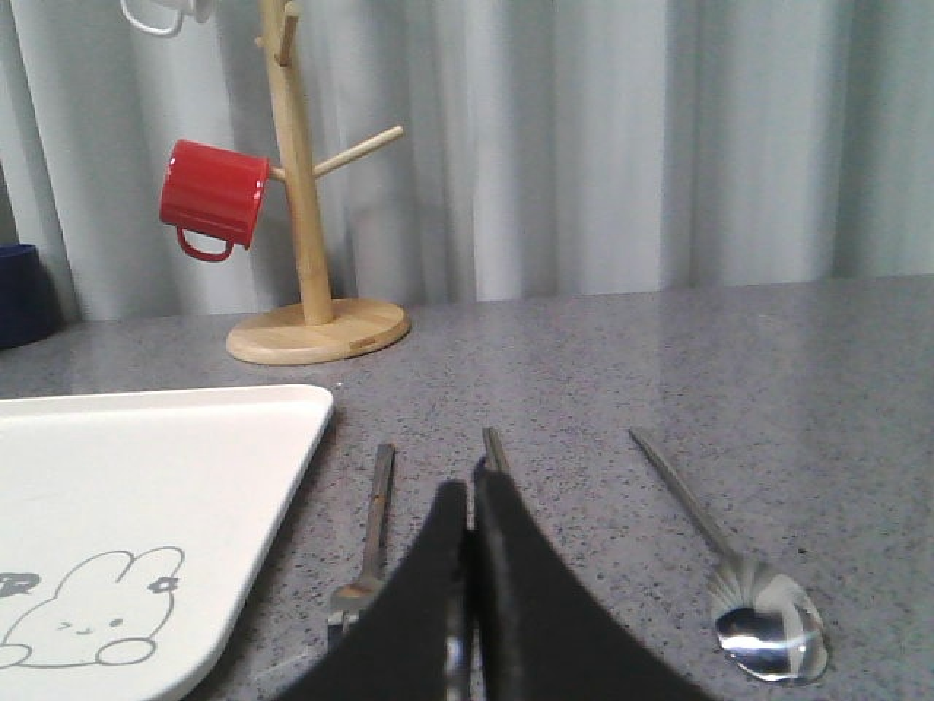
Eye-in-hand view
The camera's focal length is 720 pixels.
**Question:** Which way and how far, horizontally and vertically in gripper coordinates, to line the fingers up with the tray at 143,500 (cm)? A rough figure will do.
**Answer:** left: 16, down: 13

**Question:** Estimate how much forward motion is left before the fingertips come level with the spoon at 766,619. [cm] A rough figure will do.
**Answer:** 10

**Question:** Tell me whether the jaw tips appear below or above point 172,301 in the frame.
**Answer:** below

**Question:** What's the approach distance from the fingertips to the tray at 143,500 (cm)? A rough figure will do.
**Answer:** 21

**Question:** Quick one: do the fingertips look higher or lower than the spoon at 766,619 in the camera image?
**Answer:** higher

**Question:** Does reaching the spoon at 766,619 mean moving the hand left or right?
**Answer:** right

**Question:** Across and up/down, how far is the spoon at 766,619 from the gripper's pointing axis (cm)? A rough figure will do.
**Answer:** right: 10, down: 11

